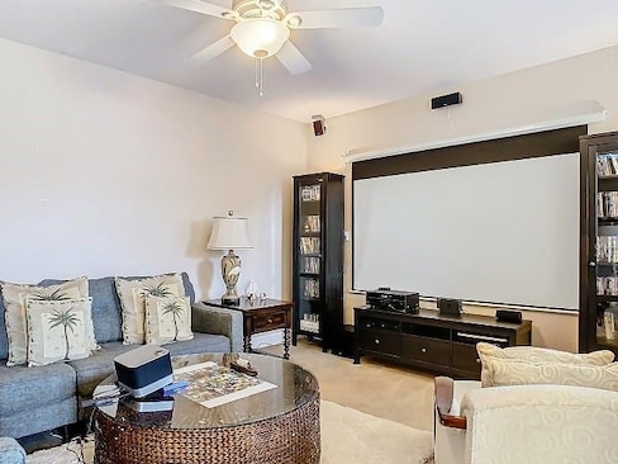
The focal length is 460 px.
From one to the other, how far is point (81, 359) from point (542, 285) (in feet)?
11.3

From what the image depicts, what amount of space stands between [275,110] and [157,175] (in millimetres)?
1576

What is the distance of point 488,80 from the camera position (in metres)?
4.14

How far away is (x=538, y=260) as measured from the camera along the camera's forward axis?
3.82m

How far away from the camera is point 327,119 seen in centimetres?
531

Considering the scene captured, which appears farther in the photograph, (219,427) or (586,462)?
(219,427)

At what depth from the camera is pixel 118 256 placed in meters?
3.70

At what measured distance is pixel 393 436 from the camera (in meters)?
2.70

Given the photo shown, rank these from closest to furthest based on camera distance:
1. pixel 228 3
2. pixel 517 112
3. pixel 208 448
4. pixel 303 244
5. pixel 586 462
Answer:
pixel 586 462 → pixel 208 448 → pixel 228 3 → pixel 517 112 → pixel 303 244

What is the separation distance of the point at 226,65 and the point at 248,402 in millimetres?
2712

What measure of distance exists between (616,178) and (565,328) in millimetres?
1180

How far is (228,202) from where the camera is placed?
181 inches

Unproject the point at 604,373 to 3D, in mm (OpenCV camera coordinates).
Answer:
(914, 440, 1493)

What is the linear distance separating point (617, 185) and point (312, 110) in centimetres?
283

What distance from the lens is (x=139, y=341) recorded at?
10.4ft

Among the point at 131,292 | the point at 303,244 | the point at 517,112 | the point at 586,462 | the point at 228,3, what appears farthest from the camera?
the point at 303,244

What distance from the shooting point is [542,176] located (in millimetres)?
3817

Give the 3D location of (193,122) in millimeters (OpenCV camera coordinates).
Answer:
(-1090, -1023, 4287)

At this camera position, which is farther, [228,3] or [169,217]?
[169,217]

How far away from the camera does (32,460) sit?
224 centimetres

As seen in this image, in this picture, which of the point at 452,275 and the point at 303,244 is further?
the point at 303,244

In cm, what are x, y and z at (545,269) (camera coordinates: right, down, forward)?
(185, 30, 379)

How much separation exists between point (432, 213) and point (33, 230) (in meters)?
3.38
